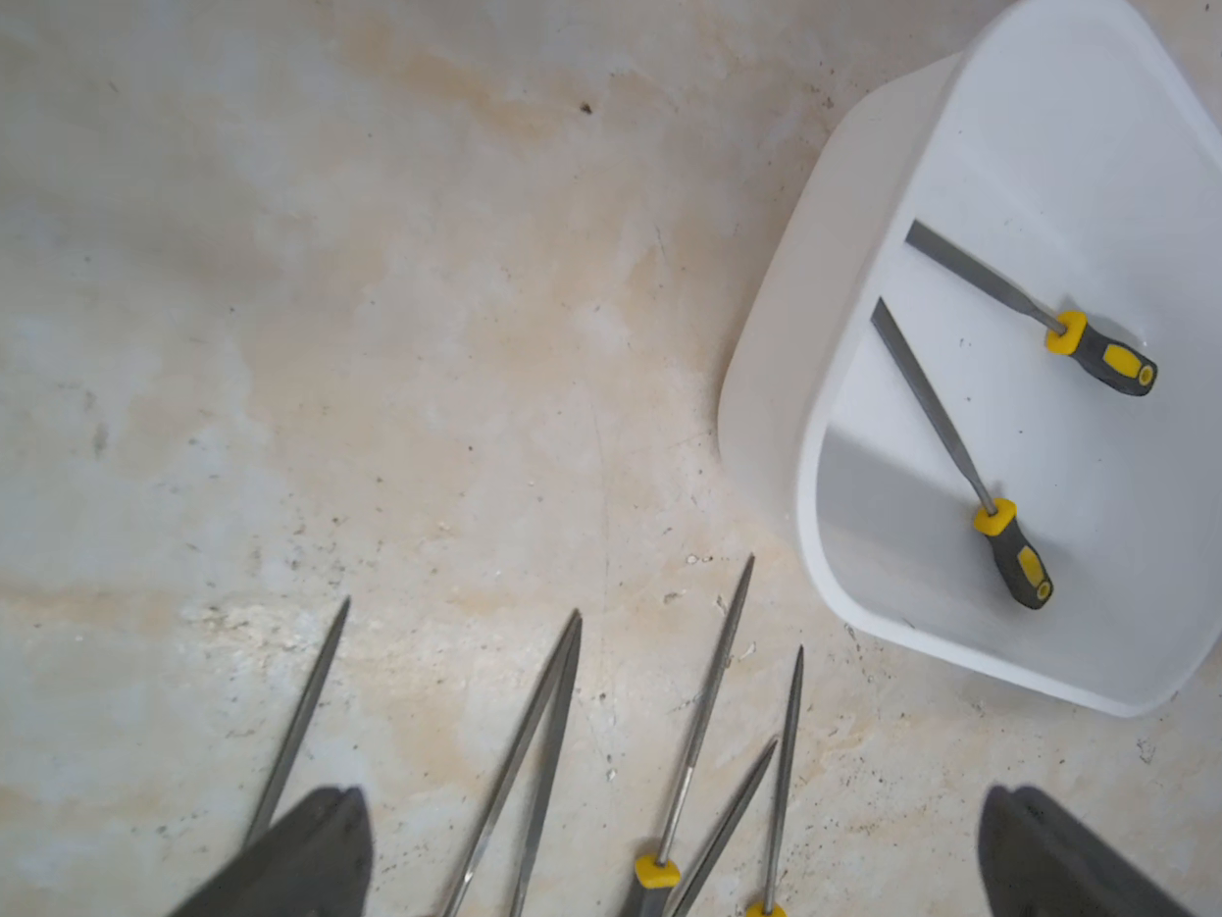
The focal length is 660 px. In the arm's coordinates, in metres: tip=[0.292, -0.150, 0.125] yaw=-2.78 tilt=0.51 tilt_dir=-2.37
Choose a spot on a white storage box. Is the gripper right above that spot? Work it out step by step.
White storage box: at (1097, 115)
Going straight down, the gripper lands at: (473, 510)
Offset right in the picture ≈ 0.181 m
Offset up in the picture ≈ 0.104 m
Picture right, in the arm's axes = (cos(yaw), sin(yaw)) = (cos(-2.78), sin(-2.78)) = (-0.935, -0.354)
Picture up, in the arm's axes = (-sin(yaw), cos(yaw)) = (0.354, -0.935)
Move = offset right · picture right + offset up · picture up = 0.181 · (-0.935, -0.354) + 0.104 · (0.354, -0.935) = (-0.132, -0.161) m
New position = tip + move = (0.292, -0.150) + (-0.132, -0.161) = (0.160, -0.311) m
Distance to move = √((-0.132)² + (-0.161)²) = 0.208 m
Lined up (within 0.02 m)? 0.208 ≥ 0.02, so no
